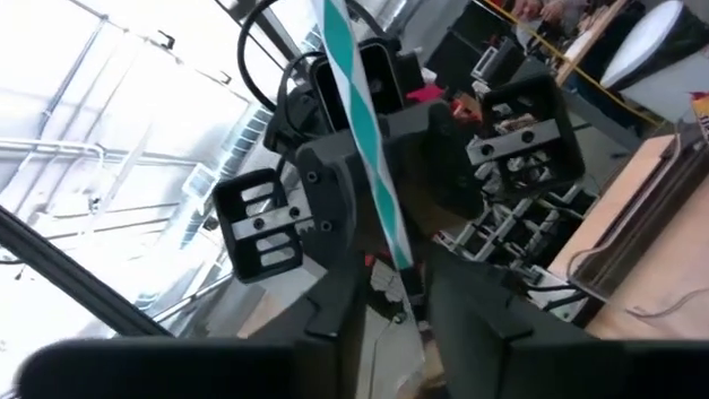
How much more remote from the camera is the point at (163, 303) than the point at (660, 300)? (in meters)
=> 3.91 m farther.
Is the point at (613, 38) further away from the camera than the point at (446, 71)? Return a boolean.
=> False
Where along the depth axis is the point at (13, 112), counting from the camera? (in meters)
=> It's about 2.24 m away.
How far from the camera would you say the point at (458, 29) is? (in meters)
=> The camera is 4.64 m from the point at (458, 29).
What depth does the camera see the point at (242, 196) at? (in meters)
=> It's about 0.20 m away.
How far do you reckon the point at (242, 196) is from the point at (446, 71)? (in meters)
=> Looks like 4.93 m.
